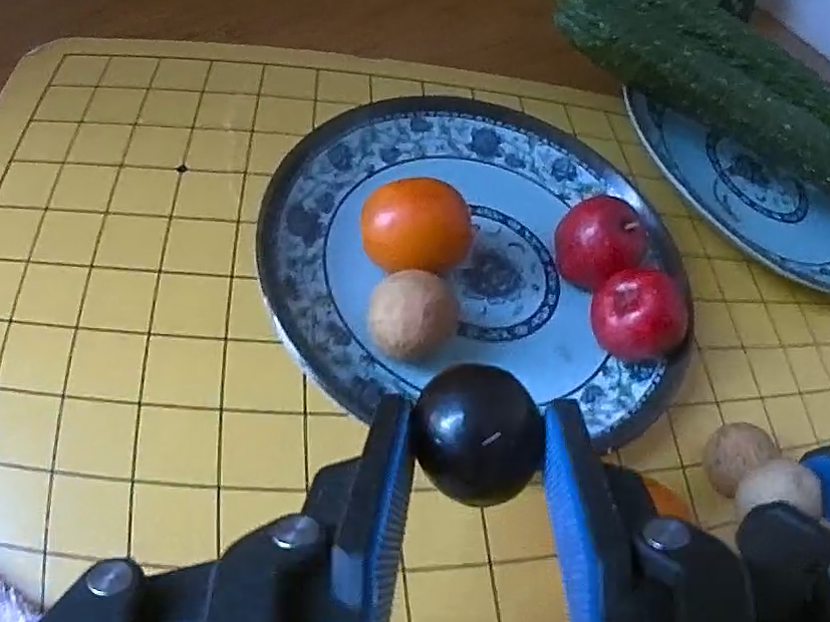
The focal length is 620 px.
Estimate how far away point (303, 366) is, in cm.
15.4
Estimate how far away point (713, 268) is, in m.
0.25
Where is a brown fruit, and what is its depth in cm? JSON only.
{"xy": [410, 312], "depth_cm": 16.3}
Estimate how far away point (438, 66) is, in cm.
28.2
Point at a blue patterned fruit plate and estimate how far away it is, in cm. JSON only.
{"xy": [318, 185], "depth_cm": 20.3}
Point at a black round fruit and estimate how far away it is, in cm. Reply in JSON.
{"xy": [479, 432], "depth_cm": 11.1}
